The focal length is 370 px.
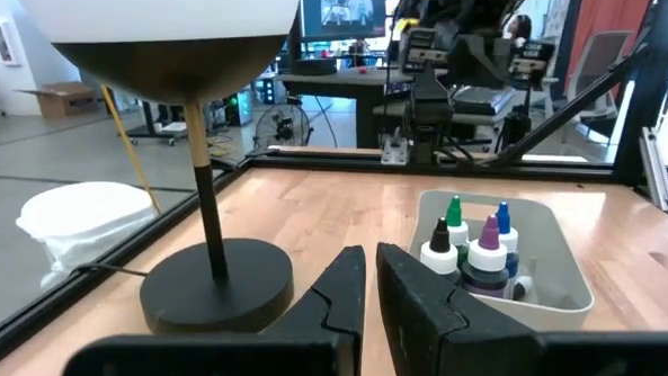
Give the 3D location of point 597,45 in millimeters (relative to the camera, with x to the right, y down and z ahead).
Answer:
(1865, -1008, 2568)

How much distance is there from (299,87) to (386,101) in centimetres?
34.1

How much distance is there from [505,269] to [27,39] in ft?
20.81

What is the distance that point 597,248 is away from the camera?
455 mm

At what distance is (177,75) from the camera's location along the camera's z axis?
0.791 ft

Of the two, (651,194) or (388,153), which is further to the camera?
(388,153)

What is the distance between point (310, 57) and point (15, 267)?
74.04 inches

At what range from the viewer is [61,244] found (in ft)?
3.33

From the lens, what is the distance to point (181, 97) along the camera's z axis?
0.873ft

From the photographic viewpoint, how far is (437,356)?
62mm

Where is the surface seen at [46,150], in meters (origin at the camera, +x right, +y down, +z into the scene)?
(-3.079, -0.404, 3.862)

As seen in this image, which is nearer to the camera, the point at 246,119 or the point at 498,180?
the point at 498,180

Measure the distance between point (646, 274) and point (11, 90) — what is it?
6563 millimetres

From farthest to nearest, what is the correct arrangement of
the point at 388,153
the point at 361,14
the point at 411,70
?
the point at 361,14, the point at 388,153, the point at 411,70

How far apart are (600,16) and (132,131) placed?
15.589 feet

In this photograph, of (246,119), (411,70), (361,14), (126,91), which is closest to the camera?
(126,91)

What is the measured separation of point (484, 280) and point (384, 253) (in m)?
0.20

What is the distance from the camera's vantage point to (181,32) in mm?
216

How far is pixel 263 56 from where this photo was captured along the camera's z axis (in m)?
0.27

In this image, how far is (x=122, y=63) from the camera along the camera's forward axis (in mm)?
224

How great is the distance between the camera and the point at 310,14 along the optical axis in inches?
46.25

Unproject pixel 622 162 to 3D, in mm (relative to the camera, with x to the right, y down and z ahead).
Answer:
(511, -45, 642)

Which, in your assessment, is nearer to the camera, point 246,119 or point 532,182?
point 532,182
